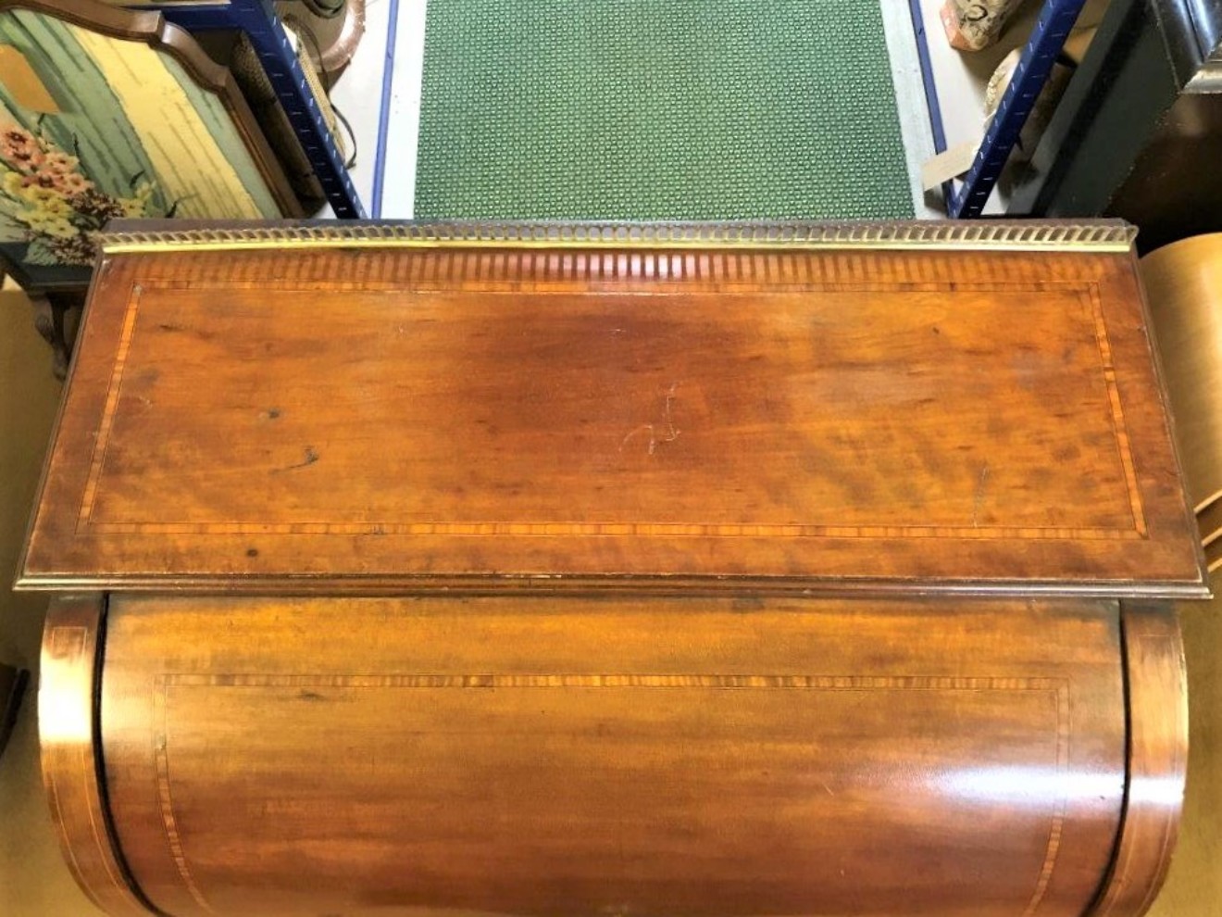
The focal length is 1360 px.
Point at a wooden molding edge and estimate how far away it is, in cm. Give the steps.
Pixel: (629, 235)
Edge pixels: (102, 243), (1135, 235)
Size in the image = √((1135 - 102)² + (243 - 235)²) = 1033 px
True size ≈ 82.0 cm
Distance from the camera = focal length · true size / size in the image = 1360 · 82.0 / 1033 = 108.0 cm
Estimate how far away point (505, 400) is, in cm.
103.3
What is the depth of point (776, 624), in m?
0.991
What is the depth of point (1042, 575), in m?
0.980
